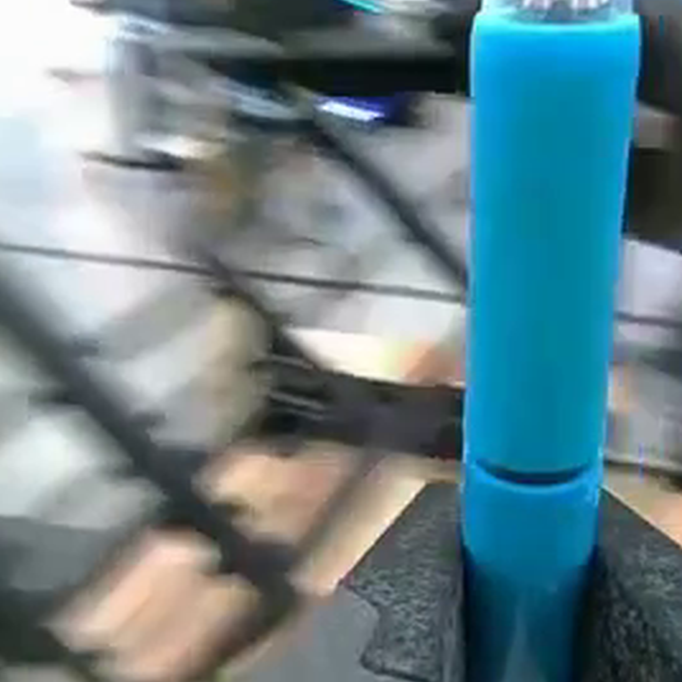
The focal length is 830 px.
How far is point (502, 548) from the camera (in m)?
0.082
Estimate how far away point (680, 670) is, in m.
0.062
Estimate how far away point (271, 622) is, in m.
0.311
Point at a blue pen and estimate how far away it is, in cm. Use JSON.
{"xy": [556, 26], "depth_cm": 6.5}
